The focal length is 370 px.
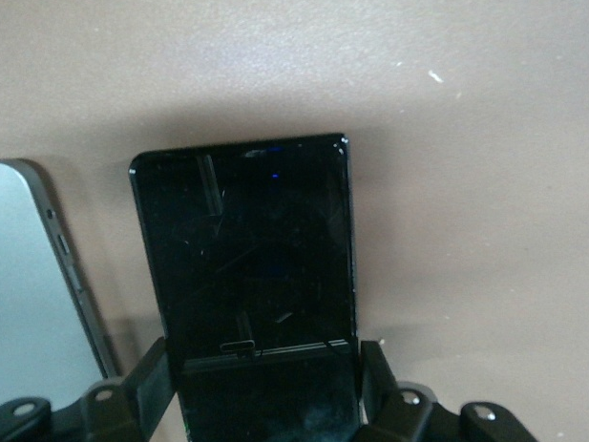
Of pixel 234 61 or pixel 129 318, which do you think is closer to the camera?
pixel 234 61

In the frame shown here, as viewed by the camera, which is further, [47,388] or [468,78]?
[47,388]

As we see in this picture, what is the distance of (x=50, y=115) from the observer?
12.7 cm

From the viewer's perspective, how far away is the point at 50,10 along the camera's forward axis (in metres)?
0.117

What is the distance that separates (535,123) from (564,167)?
0.068ft

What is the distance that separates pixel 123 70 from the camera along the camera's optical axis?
123 millimetres

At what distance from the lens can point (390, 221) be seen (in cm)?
13.9

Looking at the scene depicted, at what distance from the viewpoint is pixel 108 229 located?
0.459 feet

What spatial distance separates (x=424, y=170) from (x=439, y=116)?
1.9 centimetres

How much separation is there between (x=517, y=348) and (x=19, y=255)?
203mm

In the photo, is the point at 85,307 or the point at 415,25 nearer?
the point at 415,25

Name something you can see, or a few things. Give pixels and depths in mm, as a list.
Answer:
- laptop [28,293]: 140 mm
- black phone [247,246]: 123 mm

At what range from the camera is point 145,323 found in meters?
0.153

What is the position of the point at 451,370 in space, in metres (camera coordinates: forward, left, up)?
(0.161, -0.069, -0.066)

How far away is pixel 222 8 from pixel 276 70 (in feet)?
0.082

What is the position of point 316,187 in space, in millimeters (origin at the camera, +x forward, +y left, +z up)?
(118, -7, 11)

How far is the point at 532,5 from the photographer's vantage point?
11.6cm

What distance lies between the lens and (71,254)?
0.143 m
